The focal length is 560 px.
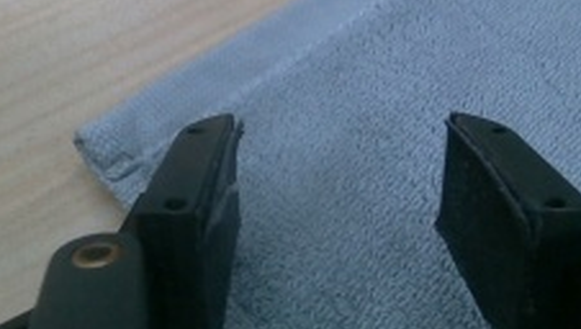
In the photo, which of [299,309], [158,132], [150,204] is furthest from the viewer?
[158,132]

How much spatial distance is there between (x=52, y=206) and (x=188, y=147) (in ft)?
0.16

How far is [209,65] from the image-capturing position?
136mm

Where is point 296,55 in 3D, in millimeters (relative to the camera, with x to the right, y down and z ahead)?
(2, -28, 141)

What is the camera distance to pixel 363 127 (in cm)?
13.0

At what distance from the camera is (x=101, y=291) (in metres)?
0.06

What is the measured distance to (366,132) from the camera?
12.9cm

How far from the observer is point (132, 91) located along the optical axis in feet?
0.44

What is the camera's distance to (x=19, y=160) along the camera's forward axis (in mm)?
124

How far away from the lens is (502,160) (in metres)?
0.09

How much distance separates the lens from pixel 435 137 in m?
0.13

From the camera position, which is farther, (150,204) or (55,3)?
(55,3)

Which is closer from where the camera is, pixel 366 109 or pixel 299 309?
pixel 299 309

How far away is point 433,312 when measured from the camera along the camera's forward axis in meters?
0.10

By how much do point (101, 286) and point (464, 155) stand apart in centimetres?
5.9

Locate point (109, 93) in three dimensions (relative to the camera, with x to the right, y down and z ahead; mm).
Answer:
(-44, -17, 133)

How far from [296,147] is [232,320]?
0.04 meters

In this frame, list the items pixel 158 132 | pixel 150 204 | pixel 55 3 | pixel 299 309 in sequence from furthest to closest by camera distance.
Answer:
pixel 55 3 → pixel 158 132 → pixel 299 309 → pixel 150 204

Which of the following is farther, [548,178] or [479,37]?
[479,37]

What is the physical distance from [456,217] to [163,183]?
0.05 meters

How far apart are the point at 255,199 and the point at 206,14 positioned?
2.55 inches

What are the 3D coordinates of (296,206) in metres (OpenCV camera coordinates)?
(0.001, 0.008, 0.113)
